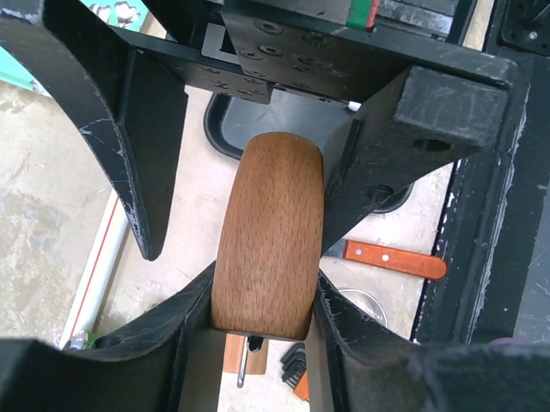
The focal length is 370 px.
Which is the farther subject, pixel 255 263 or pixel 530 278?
pixel 530 278

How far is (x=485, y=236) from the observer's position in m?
0.418

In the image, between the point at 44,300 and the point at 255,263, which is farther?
the point at 44,300

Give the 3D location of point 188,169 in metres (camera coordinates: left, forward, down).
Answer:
(0.096, 0.417, -0.041)

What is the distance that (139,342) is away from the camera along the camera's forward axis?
0.235ft

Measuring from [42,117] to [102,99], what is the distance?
0.389 metres

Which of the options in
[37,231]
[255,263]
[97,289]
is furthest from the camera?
[37,231]

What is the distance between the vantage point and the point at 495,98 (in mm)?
71

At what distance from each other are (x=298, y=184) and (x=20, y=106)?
43.6 cm

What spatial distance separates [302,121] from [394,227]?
6.37 inches

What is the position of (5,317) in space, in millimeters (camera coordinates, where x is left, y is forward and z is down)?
(285, 395, 118)

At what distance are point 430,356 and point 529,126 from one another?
0.502 metres

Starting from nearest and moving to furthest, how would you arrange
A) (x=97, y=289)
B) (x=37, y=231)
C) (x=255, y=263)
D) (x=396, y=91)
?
(x=396, y=91) < (x=255, y=263) < (x=97, y=289) < (x=37, y=231)

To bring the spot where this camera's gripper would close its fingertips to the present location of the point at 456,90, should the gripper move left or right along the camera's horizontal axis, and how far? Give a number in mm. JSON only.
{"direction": "right", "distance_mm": 39}

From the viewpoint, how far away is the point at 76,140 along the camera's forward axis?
0.415 metres

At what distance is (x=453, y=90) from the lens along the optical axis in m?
0.071

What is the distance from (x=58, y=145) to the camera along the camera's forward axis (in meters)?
0.414

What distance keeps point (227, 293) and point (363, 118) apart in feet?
0.194

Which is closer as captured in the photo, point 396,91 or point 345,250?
point 396,91

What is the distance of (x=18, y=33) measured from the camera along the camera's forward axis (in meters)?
0.077

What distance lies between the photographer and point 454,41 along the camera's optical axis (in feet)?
1.426

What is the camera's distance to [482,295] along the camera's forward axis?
1.341ft

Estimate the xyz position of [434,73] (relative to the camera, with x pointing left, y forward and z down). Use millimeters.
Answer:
(-31, 71, -26)

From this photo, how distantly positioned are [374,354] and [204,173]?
0.373 m

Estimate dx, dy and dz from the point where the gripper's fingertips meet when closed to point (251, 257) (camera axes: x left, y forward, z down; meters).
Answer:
(0.003, -0.051, -0.012)

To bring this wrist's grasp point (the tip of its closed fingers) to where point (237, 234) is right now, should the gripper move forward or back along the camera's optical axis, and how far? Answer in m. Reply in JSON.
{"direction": "back", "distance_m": 0.046}

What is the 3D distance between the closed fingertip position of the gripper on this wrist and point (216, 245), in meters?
0.270
